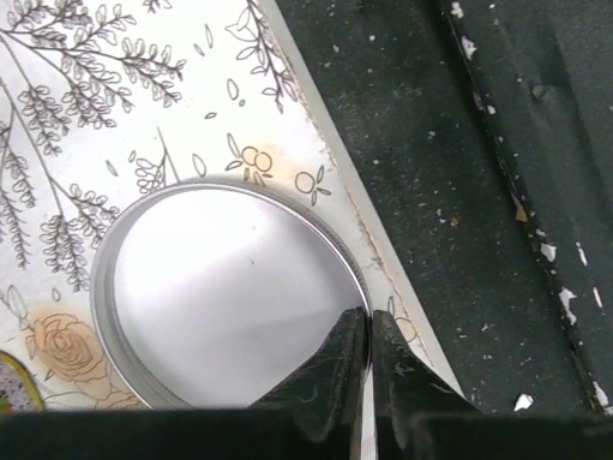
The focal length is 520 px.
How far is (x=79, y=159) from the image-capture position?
162 mm

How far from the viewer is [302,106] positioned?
13.7 centimetres

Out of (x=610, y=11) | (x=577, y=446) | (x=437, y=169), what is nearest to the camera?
(x=577, y=446)

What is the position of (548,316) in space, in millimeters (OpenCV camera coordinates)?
(78, 28, 155)

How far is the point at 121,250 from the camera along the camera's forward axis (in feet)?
0.544

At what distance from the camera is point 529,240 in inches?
5.92

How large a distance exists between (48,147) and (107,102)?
0.025m

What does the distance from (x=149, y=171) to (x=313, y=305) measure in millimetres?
61

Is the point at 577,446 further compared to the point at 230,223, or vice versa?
the point at 230,223

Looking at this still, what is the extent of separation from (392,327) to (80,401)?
12.9cm

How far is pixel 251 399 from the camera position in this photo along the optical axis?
0.560ft

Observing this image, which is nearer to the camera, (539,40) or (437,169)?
(539,40)

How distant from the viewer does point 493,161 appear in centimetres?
14.6

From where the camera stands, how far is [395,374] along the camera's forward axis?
0.093 metres

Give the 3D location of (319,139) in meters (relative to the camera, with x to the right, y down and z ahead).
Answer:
(0.004, -0.023, 0.138)

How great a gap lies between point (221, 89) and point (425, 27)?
5.8 cm

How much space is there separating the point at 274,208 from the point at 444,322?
6.6cm

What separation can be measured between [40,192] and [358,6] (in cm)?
11.0

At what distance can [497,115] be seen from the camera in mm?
125

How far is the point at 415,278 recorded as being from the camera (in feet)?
0.529

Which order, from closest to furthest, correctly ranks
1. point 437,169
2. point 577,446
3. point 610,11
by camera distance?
point 577,446
point 610,11
point 437,169

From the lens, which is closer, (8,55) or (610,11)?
(610,11)

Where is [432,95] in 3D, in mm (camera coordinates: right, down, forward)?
(36, -38, 146)
